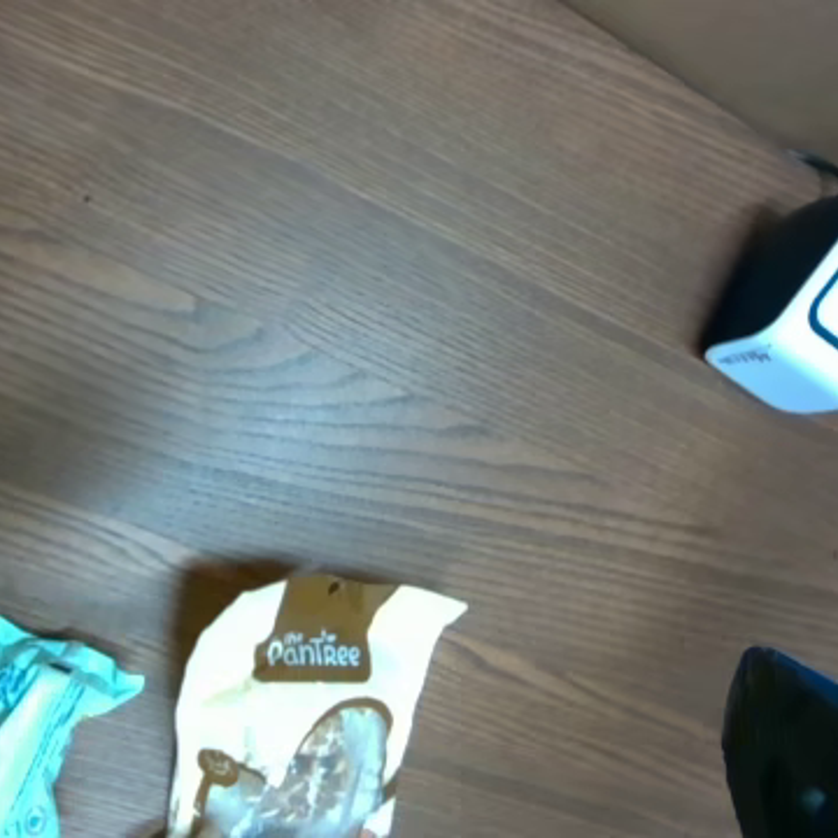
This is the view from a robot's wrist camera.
The side of the gripper that the teal packet seen at 61,685 is on is the left.
